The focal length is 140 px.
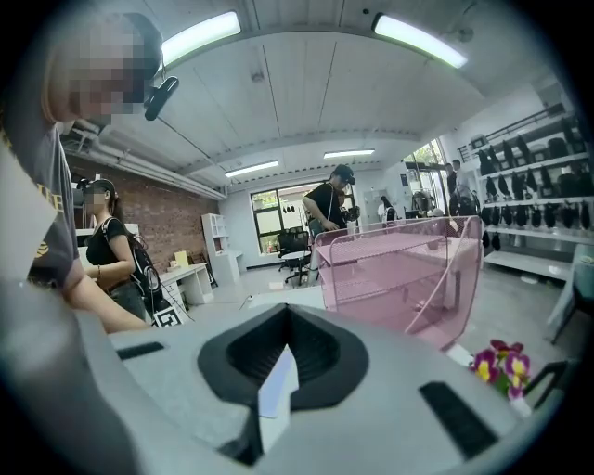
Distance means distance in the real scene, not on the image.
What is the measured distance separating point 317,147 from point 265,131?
1356mm

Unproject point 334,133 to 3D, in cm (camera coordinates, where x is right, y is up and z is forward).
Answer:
(88.5, 208.6, 235.1)

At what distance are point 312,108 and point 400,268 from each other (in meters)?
2.517

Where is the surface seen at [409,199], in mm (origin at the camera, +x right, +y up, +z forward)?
(4387, 1393, 4155)

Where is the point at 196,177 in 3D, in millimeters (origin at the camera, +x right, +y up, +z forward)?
(-2452, 1579, 3125)

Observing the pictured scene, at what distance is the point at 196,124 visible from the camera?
1.510 m

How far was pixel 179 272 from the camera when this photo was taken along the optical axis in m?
2.048

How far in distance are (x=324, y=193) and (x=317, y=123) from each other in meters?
1.840

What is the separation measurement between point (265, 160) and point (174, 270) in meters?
3.156

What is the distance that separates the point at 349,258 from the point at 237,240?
14.930ft

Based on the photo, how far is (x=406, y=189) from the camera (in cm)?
414.1

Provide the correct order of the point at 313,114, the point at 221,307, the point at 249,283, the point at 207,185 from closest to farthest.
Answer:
the point at 313,114 → the point at 221,307 → the point at 249,283 → the point at 207,185

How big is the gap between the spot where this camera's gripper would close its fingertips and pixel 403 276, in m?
0.224

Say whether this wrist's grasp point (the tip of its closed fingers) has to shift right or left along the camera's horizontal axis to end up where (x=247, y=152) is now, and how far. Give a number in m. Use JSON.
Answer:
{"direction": "left", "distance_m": 0.829}

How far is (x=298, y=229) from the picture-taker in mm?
3185

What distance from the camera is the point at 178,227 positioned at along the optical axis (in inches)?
102.77

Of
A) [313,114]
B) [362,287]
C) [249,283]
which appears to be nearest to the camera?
[362,287]

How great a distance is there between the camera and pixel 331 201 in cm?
122.3

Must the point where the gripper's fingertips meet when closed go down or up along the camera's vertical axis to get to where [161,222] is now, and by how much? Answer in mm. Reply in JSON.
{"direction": "up", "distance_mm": 358}

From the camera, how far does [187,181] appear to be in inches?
97.29

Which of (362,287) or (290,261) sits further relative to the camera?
(290,261)

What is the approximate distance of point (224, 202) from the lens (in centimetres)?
435.2

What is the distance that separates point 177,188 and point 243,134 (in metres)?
1.990

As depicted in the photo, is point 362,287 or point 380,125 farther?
point 380,125

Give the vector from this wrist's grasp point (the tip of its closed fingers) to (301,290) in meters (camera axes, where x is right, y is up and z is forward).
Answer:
(0.061, -0.207, 0.555)

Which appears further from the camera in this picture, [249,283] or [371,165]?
[371,165]

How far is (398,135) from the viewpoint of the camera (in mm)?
2273
